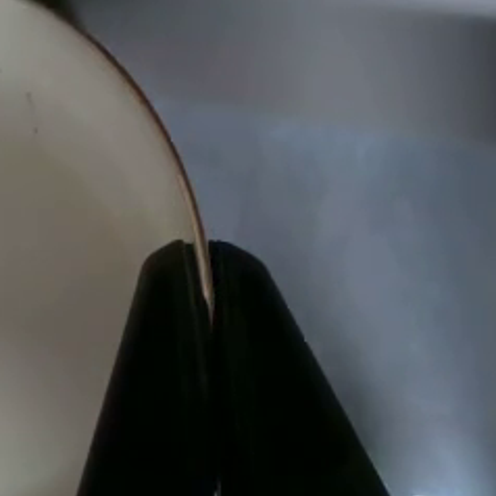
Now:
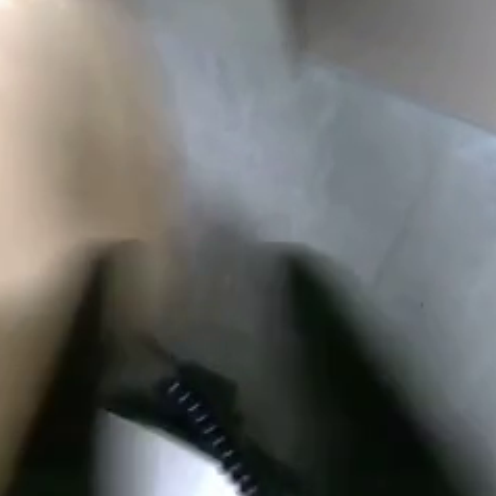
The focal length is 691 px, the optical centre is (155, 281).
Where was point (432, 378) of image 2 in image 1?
[303, 327]
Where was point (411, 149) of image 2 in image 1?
[235, 137]
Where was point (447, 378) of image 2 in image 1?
[314, 324]
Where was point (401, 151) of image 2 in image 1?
[227, 141]
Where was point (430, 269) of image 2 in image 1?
[277, 235]
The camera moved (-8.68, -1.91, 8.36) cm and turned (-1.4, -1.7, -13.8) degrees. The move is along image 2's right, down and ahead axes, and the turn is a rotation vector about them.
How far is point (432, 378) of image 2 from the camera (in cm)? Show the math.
Same point in image 1: (303, 327)
Lens distortion: small
Without the rotation = (303, 327) rotated by (1.4, 1.7, 13.8) degrees = (311, 347)
Parallax in x = 311 − 432 = -121 px
Pixels from centre = 311 − 155 = 156 px
Depth = (focal length × move right − pixels from centre × move ahead) / parallax = (691 × (-8.68) − 156 × 8.36) / (-121) = (-5997.88 − 1304.16) / (-121) = -7302.04 / (-121) = 60.3 cm
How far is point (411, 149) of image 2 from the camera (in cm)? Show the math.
Same point in image 1: (235, 137)
Lens distortion: small
Without the rotation = (235, 137) rotated by (1.4, 1.7, 13.8) degrees = (291, 145)
Parallax in x = 291 − 411 = -120 px
Pixels from centre = 291 − 155 = 136 px
Depth = (focal length × move right − pixels from centre × move ahead) / parallax = (691 × (-8.68) − 136 × 8.36) / (-120) = (-5997.88 − 1136.96) / (-120) = -7134.84 / (-120) = 59.5 cm
